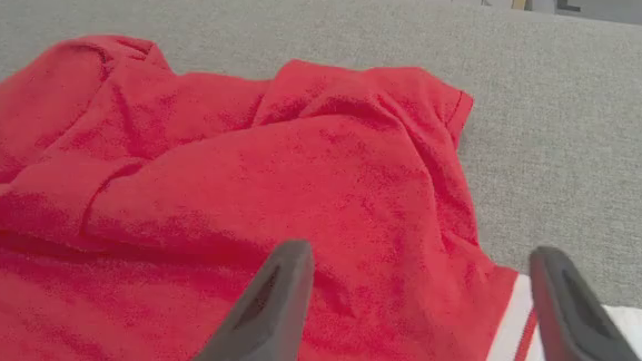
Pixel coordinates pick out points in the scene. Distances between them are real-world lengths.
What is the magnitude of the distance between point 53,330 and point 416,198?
0.461 ft

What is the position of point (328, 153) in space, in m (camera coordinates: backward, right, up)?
(-0.223, 0.004, 0.011)

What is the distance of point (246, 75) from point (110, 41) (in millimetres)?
70

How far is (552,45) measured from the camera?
342 mm

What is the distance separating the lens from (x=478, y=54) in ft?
1.092

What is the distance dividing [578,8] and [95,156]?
104.5 cm

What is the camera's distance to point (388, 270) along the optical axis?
0.674 feet

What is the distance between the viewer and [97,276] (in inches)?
8.66

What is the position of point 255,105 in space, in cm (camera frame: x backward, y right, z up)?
(-25.0, -2.8, 3.3)

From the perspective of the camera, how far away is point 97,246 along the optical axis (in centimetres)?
22.0

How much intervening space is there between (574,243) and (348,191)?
9.9 centimetres

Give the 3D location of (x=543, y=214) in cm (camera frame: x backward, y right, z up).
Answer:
(-23.1, 9.9, -1.5)

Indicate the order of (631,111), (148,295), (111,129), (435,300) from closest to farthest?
(435,300) < (148,295) < (111,129) < (631,111)

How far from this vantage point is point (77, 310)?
21.0cm

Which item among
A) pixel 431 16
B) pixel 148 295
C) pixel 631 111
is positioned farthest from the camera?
pixel 431 16

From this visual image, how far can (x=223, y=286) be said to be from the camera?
0.211 meters

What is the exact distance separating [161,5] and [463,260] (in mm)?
289

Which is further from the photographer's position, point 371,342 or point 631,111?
point 631,111

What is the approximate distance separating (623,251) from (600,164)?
0.054 meters

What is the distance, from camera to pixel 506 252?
21.8 centimetres

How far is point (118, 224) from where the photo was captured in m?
0.209

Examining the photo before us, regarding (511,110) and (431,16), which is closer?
(511,110)

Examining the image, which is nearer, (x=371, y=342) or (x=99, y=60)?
(x=371, y=342)
